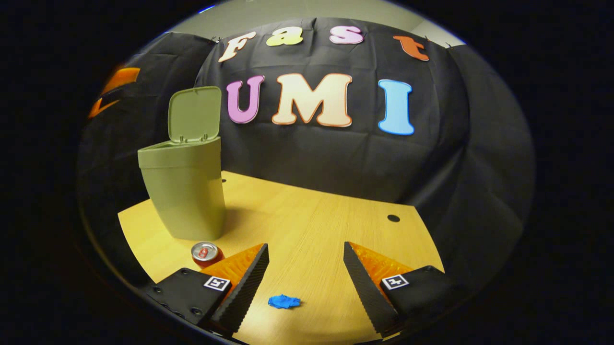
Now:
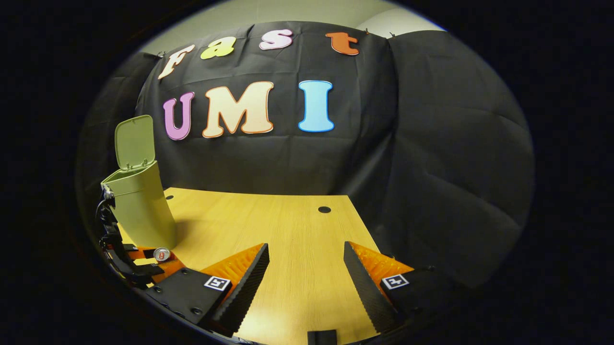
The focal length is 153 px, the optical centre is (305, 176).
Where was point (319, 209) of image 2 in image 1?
[388, 217]
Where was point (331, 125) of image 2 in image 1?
[411, 129]
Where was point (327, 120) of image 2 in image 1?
[408, 123]
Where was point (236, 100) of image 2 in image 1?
[312, 89]
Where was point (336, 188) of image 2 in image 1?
[405, 196]
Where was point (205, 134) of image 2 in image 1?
[275, 120]
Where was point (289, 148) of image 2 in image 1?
[366, 147]
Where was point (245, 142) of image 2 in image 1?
[318, 134]
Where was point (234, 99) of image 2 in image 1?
[310, 88]
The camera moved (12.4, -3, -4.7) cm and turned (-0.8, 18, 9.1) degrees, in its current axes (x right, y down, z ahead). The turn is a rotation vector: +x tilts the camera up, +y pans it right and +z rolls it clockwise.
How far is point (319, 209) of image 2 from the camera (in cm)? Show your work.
In image 1: (388, 217)
Lens distortion: too large to triangulate
Estimated depth ≈ 71.7 cm
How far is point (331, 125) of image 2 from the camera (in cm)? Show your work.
In image 1: (411, 129)
Lens distortion: too large to triangulate
Estimated depth ≈ 73.7 cm
